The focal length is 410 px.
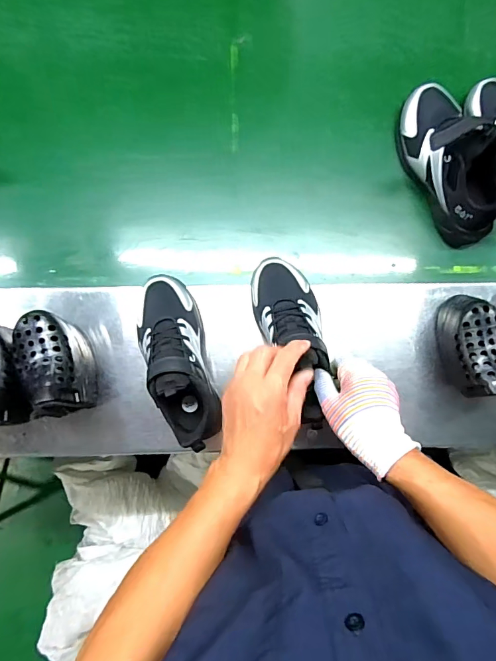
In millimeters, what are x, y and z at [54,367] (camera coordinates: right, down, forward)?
(-225, 46, 495)

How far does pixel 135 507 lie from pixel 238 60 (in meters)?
1.03

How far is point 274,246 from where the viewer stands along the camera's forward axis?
0.62 meters

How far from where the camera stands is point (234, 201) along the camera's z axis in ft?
2.04

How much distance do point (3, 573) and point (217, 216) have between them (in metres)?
1.45

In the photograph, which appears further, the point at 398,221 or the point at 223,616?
the point at 398,221

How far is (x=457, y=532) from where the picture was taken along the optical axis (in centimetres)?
34.0

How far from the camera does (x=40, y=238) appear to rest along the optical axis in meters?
0.64

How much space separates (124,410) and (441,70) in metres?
0.68

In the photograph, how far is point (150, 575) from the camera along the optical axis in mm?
328

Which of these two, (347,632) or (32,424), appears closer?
(347,632)

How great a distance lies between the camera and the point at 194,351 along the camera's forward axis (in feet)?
1.70

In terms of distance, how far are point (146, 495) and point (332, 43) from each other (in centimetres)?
107.5

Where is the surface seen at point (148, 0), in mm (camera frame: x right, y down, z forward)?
(-135, -457, 637)

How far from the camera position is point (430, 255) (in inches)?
23.77

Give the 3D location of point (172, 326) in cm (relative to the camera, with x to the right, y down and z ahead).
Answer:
(-9.3, -0.3, 51.9)

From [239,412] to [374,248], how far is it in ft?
1.16

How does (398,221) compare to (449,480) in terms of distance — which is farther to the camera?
(398,221)

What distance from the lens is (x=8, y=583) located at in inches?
53.40

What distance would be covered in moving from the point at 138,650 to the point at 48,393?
290 millimetres

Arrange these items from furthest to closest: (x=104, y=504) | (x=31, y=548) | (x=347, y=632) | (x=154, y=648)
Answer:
1. (x=31, y=548)
2. (x=104, y=504)
3. (x=154, y=648)
4. (x=347, y=632)

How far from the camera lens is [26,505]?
1.38 m

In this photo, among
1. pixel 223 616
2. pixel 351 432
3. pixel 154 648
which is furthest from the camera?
pixel 351 432
